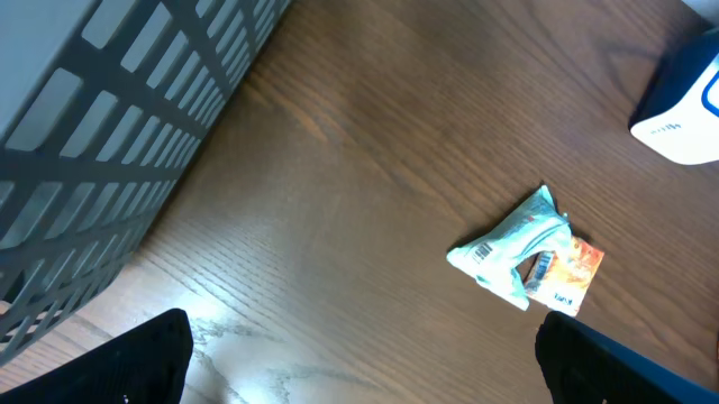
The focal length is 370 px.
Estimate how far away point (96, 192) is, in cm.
16.9
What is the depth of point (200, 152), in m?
0.331
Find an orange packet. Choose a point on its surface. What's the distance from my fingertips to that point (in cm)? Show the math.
Where the fingertips would meet: at (358, 331), depth ≈ 9.5 cm
Orange packet: at (560, 275), depth ≈ 36.2 cm
Ahead = object depth − fingertip depth = 36.2 − 9.5 = 26.7 cm
Right of the fingertips ≈ 19.9 cm
Down from the fingertips ≈ 3.9 cm
Total distance = √(ahead² + right² + down²) = √(26.7² + 19.9² + 3.9²) = 33.5 cm
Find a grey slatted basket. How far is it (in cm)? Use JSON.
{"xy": [103, 134], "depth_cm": 14.5}
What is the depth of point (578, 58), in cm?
39.1
